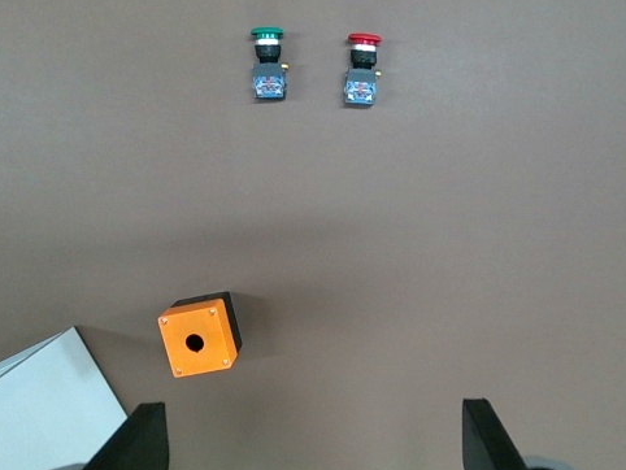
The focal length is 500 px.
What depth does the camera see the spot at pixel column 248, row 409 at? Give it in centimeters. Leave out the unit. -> 69.0
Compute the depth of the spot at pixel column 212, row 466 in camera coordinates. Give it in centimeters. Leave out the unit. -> 71.3
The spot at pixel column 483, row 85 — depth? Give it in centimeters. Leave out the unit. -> 58.0
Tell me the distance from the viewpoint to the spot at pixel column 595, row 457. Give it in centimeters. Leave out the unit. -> 66.1
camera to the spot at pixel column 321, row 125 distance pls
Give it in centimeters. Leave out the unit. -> 60.7
